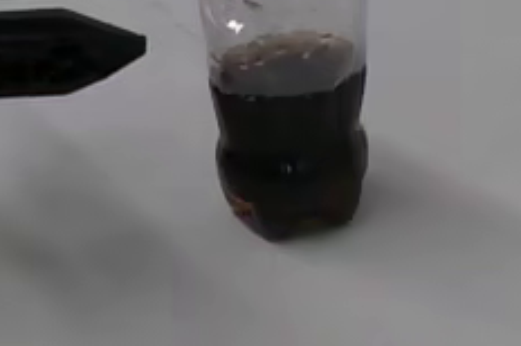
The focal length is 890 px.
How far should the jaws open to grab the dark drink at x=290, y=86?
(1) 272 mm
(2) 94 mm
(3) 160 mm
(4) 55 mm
4

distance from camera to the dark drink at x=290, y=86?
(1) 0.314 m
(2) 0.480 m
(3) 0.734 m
1

